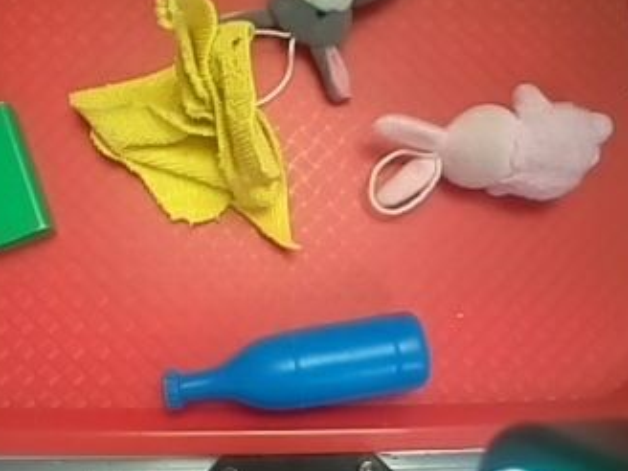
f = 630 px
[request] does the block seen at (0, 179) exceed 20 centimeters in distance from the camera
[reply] Yes
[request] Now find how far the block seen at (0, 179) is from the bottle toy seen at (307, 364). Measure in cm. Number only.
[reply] 15.3
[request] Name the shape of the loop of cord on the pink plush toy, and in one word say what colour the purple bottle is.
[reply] Blue
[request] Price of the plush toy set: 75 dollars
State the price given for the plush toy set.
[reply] 75 dollars
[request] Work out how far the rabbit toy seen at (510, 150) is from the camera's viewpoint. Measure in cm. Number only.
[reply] 26.1
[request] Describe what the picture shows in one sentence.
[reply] A red textured surface holds a yellow cloth, a blue plastic bottle, a pale pink plush toy, a grey plush toy and a green object at the left edge.
